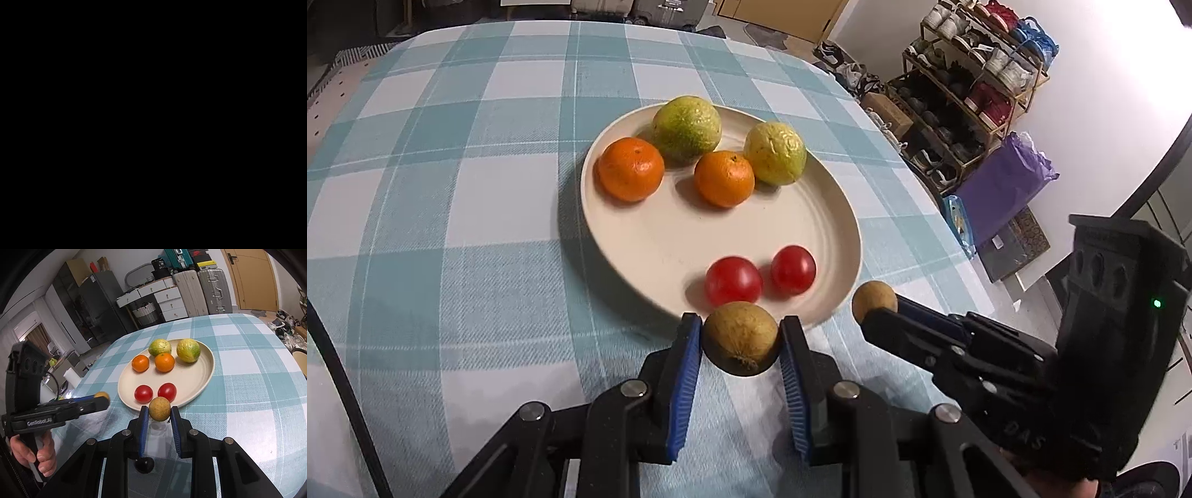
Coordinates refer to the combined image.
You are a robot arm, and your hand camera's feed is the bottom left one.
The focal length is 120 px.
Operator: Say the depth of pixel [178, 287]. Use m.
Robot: I'd estimate 1.331 m.
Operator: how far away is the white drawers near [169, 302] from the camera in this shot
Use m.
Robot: Close to 1.558 m.
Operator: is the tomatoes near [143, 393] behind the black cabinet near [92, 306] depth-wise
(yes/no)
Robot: No.
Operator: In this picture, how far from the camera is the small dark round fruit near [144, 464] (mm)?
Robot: Around 114 mm.
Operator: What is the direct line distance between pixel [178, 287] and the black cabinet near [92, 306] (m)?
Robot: That's roughly 1.730 m.
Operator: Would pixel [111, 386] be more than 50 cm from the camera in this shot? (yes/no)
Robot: No.
